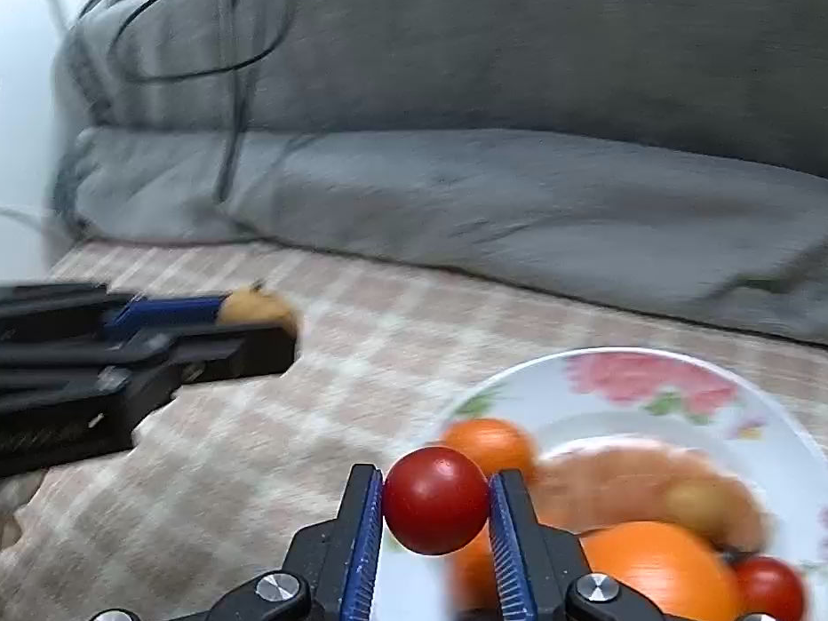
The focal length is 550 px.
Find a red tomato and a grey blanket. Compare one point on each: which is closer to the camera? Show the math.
Red tomato: pixel (436, 491), depth ≈ 11.4 cm
Grey blanket: pixel (614, 223), depth ≈ 28.1 cm
Compare the depths: 11.4 < 28.1
Closer: red tomato
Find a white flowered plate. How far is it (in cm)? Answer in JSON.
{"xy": [565, 399], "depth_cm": 22.5}
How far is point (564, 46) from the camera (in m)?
0.255
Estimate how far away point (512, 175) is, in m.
0.290
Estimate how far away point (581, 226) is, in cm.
28.8
